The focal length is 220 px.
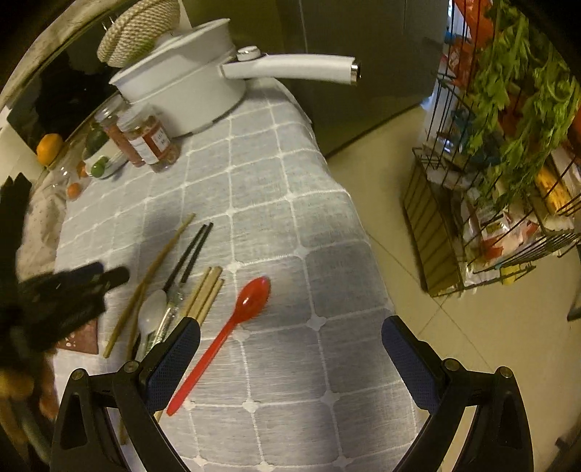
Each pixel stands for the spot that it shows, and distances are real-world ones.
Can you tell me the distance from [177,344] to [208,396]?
0.142 m

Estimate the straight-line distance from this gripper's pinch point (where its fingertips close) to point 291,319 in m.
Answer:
0.070

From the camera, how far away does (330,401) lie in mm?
160

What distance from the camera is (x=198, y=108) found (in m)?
0.280

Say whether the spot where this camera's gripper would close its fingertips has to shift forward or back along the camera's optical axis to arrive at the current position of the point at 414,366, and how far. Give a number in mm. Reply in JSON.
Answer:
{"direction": "back", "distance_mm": 58}

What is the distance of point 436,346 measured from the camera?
1.417 feet

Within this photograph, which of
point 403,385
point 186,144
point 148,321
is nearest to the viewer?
point 403,385

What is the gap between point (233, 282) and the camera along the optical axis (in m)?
0.219

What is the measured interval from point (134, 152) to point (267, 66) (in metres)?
0.270

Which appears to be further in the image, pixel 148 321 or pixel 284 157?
pixel 284 157

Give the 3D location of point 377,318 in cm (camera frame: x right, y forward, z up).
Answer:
(7.6, 18.4, -5.6)

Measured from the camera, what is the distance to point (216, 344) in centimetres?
19.1

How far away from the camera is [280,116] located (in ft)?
1.002

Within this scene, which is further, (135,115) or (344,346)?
(135,115)

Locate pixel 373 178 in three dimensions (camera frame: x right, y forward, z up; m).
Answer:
(0.247, 0.617, 0.233)

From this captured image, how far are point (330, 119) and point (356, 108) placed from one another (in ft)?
0.369

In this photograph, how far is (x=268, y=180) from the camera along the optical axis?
10.21 inches

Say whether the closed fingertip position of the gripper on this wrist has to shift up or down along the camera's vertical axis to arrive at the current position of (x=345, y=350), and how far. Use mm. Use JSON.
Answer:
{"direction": "down", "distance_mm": 45}

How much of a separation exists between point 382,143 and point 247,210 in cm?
65.5

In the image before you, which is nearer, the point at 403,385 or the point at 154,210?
the point at 403,385

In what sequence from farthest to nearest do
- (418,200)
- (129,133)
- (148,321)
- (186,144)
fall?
(418,200) → (186,144) → (129,133) → (148,321)

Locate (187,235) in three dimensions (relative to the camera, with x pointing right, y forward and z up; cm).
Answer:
(-12.7, 25.0, 2.5)

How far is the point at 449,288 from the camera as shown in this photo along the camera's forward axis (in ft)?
1.113

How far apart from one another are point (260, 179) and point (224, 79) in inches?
7.99

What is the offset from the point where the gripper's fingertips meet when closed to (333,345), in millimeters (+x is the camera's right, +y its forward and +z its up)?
(34, 51, -41)

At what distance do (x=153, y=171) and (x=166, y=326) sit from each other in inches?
10.43

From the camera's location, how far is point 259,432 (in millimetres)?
155
